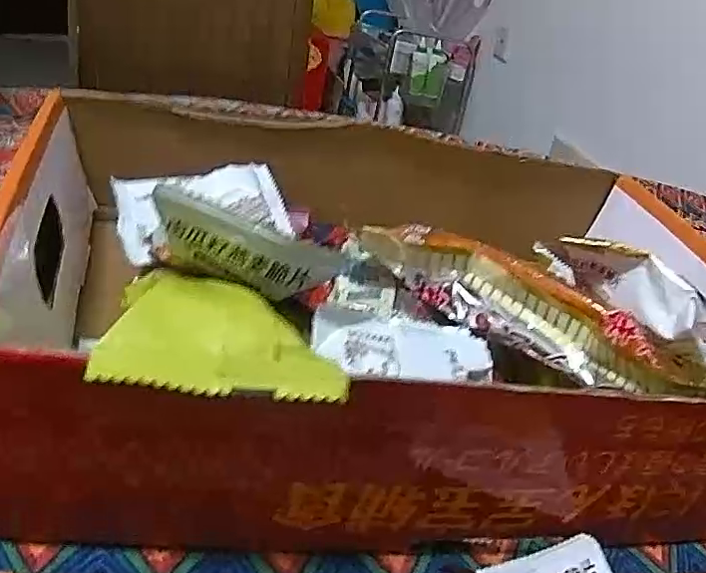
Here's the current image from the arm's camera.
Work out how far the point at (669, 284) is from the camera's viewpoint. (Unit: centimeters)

25.2 centimeters.

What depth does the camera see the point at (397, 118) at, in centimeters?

211.7 centimeters.

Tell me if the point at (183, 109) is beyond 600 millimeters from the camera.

No.

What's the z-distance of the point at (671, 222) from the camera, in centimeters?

38.8 centimeters.

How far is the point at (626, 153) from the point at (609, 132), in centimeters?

8.1 centimeters.

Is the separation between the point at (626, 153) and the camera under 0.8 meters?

No.

